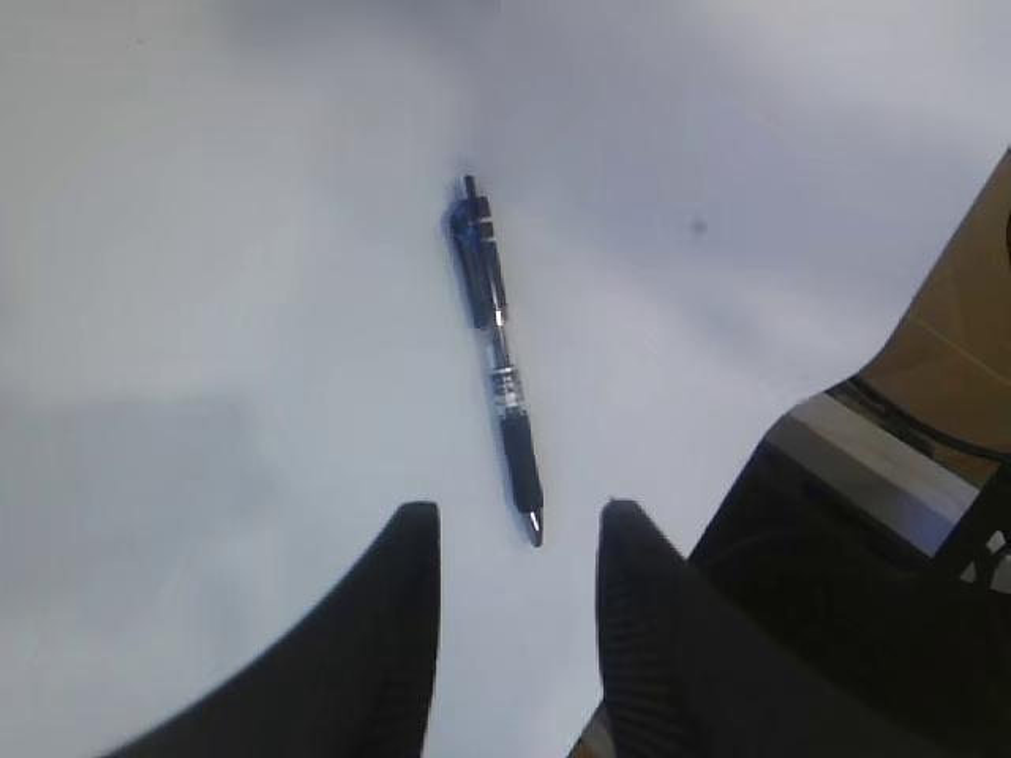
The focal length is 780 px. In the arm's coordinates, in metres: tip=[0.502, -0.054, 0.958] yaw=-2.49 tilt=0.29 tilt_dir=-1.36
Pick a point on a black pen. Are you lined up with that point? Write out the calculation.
Black pen: at (471, 229)
Spot straight below the gripper: (454, 383)
Offset right in the image ~ 0.005 m
Offset up in the image ~ 0.060 m
Image right, in the arm's axes = (cos(yaw), sin(yaw)) = (cos(-2.49), sin(-2.49)) = (-0.795, -0.606)
Image up, in the arm's axes = (-sin(yaw), cos(yaw)) = (0.606, -0.795)
Move = offset right * image right + offset up * image up = 0.005 * (-0.795, -0.606) + 0.060 * (0.606, -0.795) = (0.032, -0.051) m
New position = tip + move = (0.502, -0.054) + (0.032, -0.051) = (0.534, -0.105) m
Length of the move = sqrt(0.032**2 + (-0.051)**2) = 0.060 m
Lined up (within 0.02 m)? 0.060 >= 0.02, so no
